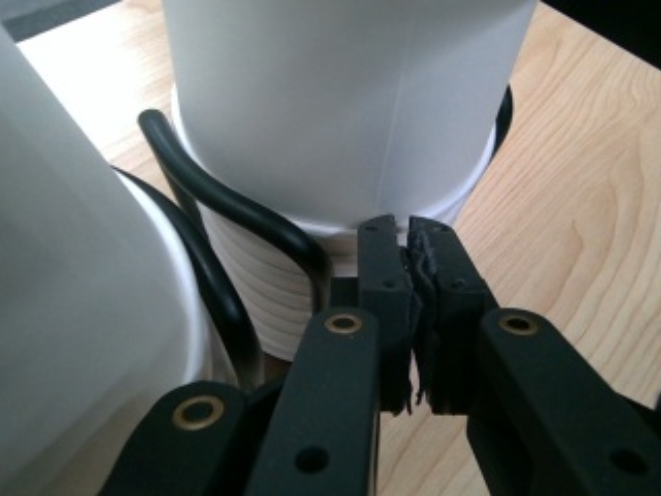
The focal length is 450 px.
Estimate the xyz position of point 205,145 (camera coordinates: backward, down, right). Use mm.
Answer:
(-113, -25, -31)

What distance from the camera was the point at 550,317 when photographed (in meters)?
0.234

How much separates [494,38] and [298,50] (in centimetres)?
3.8

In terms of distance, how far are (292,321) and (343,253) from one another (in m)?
0.061

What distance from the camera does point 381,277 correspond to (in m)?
0.080

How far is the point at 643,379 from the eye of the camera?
0.220 metres

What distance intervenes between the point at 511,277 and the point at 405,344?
0.617 feet

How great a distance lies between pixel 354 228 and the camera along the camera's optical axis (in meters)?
0.101

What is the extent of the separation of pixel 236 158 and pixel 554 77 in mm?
326

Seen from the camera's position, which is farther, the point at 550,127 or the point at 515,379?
the point at 550,127

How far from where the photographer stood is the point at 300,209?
98mm

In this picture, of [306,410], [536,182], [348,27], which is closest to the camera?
[306,410]

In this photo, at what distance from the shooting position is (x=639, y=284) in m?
0.250

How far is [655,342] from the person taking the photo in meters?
0.231

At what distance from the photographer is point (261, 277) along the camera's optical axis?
0.128 meters

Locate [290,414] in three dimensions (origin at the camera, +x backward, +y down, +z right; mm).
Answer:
(-55, 20, -5)

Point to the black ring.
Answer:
(228, 203)

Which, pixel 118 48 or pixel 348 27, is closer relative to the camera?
pixel 348 27
